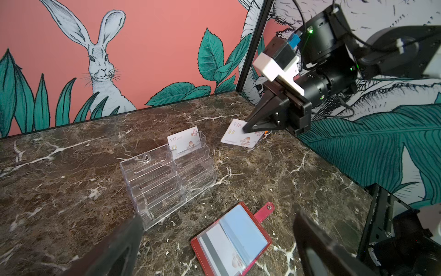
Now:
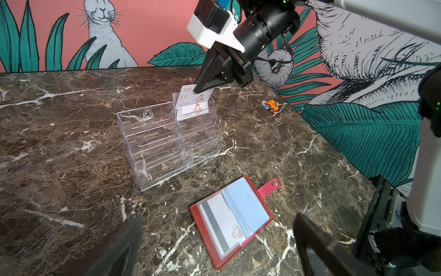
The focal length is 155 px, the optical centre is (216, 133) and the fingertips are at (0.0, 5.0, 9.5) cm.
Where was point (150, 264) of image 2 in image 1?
out of view
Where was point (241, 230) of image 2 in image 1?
[240, 258]
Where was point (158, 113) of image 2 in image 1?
[155, 155]
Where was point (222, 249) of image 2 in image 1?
out of view
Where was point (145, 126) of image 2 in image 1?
[144, 169]
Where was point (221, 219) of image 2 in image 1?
[220, 249]
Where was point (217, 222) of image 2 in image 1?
[217, 253]
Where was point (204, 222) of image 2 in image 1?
[204, 255]
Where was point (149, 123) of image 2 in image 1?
[149, 166]
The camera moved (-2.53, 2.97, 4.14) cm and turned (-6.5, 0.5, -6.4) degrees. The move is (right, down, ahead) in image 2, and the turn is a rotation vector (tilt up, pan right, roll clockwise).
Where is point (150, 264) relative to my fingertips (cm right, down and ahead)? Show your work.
Match in image 1: out of view, so can't triangulate
Estimated depth ~ 23.4 cm
Right of the camera ~ -10.1 cm
Down from the camera ~ 18.6 cm
From the fingertips = (right, down, depth) - fingertips = (-10.1, 18.6, 23.4) - (0.0, 5.0, 9.5) = (-10.1, 13.6, 13.9) cm
Would the fingertips close on that exact spot? no
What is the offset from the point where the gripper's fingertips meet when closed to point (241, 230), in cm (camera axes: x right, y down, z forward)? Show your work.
Match in image 1: (240, 258)
Lens distortion: small, but non-square pixels can throw off triangulation
Estimated depth ~ 29.8 cm
Right of the camera ~ 4.7 cm
Down from the camera ~ 17.4 cm
From the fingertips = (right, down, depth) - fingertips = (4.7, 17.4, 29.8) - (0.0, 5.0, 9.5) = (4.7, 12.4, 20.3) cm
Would the fingertips close on that exact spot? no
